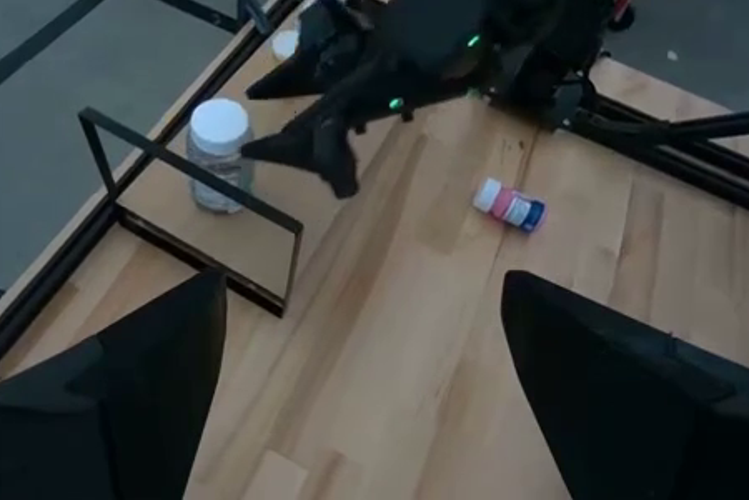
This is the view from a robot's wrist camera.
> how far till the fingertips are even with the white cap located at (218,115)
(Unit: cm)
Around 36.7 cm
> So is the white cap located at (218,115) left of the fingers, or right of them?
Left
